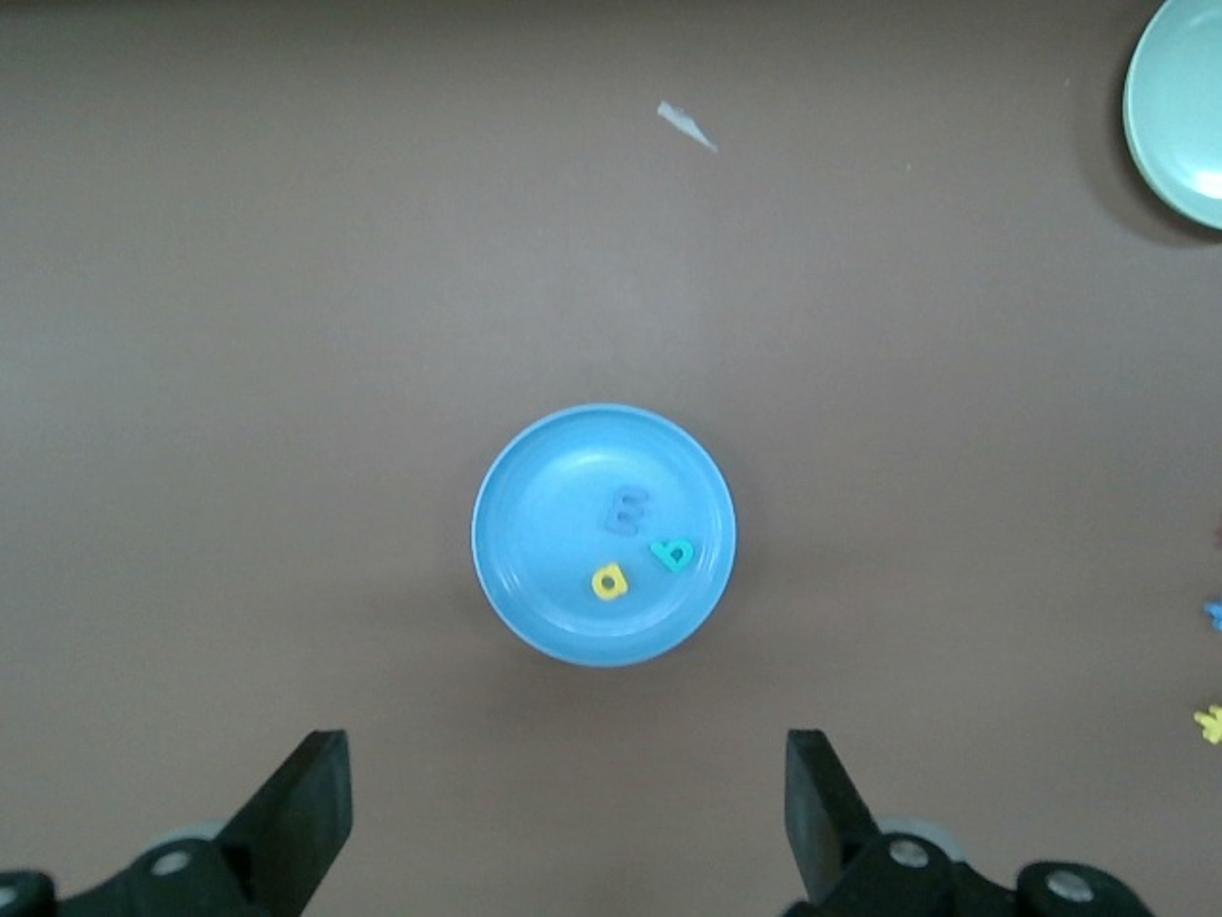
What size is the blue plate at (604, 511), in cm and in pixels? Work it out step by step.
Physical size: about 19.6 cm
Edge pixels: (472, 535), (734, 535)
Apparent size = 734 - 472 = 262 px
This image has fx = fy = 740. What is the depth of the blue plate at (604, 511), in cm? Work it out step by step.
Depth = focal length * physical size / apparent size = 740 * 19.6 / 262 = 55.4 cm
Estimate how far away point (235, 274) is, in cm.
55.7
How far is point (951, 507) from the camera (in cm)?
58.4
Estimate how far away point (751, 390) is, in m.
0.57
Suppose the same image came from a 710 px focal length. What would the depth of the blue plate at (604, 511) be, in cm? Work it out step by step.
Depth = focal length * physical size / apparent size = 710 * 19.6 / 262 = 53.1 cm
